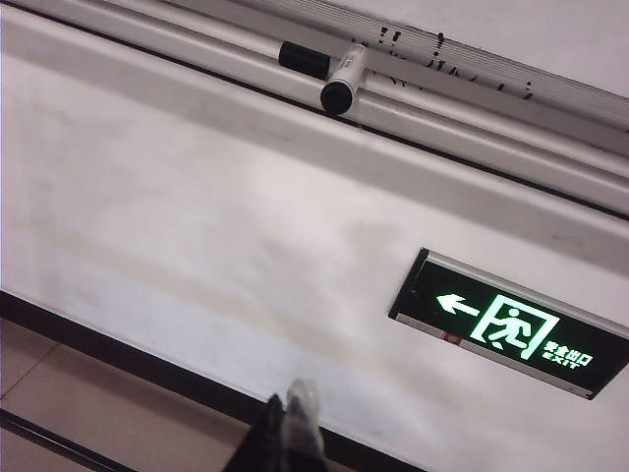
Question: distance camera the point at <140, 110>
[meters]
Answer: about 0.538 m

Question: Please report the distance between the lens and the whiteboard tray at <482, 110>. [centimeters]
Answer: about 29.8 cm

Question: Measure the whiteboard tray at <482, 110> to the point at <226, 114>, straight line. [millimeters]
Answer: about 299 mm

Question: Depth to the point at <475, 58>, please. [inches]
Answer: about 11.4 in

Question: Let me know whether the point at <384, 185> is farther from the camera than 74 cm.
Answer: no

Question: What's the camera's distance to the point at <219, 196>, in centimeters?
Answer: about 58.6 cm

